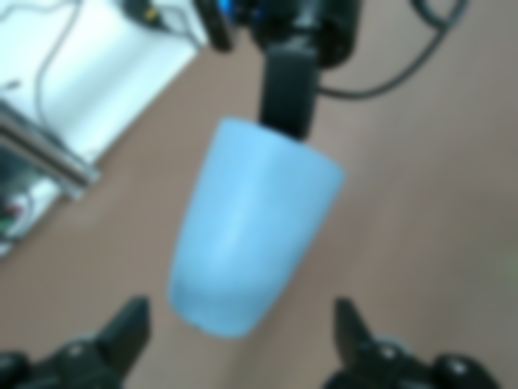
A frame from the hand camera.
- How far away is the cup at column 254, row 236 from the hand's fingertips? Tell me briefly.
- About 43 millimeters from the cup at column 254, row 236.
